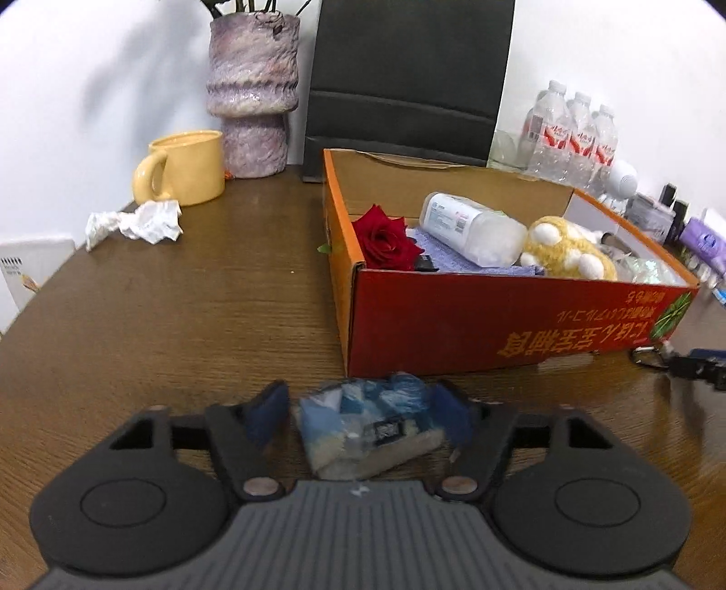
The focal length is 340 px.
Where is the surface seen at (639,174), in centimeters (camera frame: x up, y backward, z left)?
(29.2, -52.7, -62.7)

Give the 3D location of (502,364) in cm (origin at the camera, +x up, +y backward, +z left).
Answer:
(-3.6, -19.1, -8.6)

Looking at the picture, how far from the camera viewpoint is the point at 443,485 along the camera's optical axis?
0.197 ft

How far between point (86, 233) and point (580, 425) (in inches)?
15.28

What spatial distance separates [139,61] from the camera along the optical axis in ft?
1.24

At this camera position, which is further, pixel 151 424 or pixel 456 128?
pixel 456 128

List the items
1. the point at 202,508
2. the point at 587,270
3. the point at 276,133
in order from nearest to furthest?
the point at 202,508
the point at 587,270
the point at 276,133

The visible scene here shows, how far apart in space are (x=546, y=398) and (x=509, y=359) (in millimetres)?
35

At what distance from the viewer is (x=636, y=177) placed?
46.9cm

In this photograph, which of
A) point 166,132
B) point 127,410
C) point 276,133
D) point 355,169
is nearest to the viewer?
point 127,410

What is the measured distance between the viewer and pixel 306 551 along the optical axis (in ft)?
0.14

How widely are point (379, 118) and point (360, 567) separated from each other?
1.481ft

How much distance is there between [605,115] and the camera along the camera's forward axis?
0.43m

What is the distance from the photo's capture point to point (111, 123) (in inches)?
17.21

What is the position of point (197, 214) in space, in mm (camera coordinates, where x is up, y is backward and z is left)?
(98, -332, 179)

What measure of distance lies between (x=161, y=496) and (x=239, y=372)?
13.0 centimetres

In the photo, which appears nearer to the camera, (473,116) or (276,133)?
(473,116)

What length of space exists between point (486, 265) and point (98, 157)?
2.304ft

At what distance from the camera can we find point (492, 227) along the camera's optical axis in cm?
26.8

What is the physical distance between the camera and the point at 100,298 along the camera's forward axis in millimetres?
207

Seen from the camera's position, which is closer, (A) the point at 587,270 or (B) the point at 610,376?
(B) the point at 610,376

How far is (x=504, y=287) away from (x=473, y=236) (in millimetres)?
130

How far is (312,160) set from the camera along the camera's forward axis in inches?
16.41
